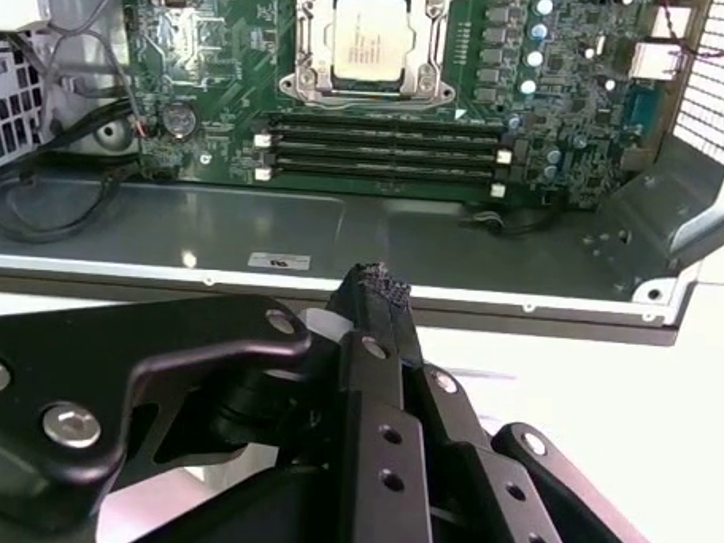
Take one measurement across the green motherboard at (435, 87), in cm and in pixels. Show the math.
Actual size ≈ 30.8 cm
Edges: (135, 87), (675, 87)
Size in pixels = 675 - 135 = 540 px
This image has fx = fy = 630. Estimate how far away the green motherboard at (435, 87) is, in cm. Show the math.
Distance = focal length * actual size / size in pixels = 630 * 30.8 / 540 = 35.9 cm
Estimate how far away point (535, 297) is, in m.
0.264
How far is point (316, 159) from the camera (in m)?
0.391
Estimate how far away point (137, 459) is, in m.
0.096
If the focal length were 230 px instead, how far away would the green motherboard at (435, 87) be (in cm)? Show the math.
Distance = focal length * actual size / size in pixels = 230 * 30.8 / 540 = 13.1 cm
